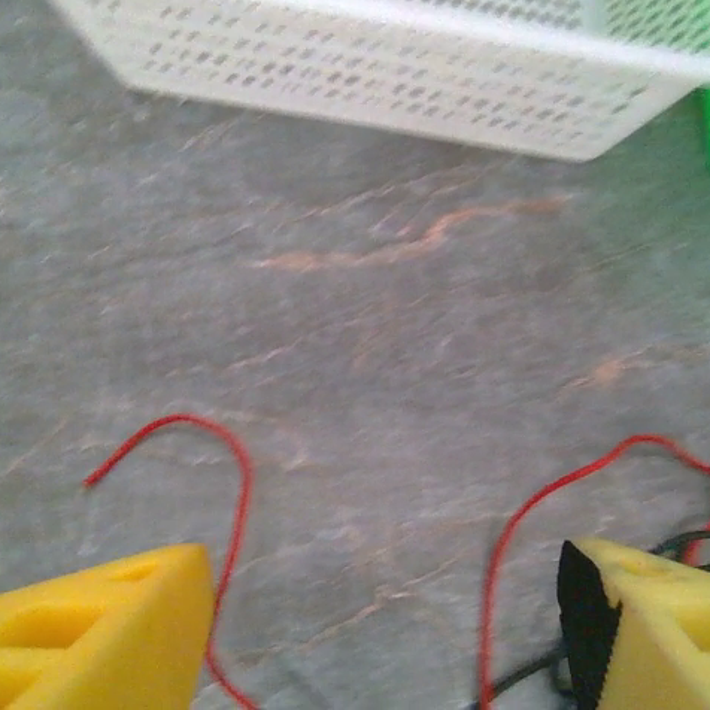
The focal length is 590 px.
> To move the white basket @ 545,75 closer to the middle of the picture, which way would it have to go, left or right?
left
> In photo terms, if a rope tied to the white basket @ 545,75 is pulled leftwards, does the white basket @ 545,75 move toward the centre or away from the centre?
toward the centre
